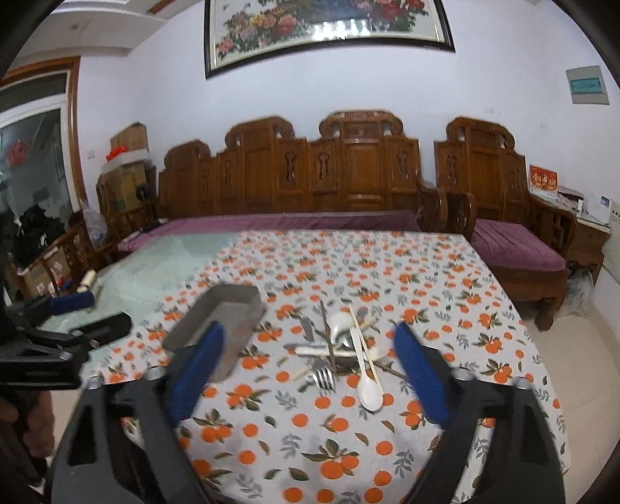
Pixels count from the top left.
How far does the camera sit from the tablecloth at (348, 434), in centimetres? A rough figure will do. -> roughly 24 cm
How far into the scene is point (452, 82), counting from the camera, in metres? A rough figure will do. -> roughly 0.98 m
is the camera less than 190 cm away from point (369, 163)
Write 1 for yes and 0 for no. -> 1
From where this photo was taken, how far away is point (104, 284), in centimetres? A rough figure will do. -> roughly 65 cm
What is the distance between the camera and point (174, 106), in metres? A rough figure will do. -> roughly 1.51 m
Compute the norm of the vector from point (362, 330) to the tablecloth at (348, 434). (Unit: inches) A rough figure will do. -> roughly 8 in
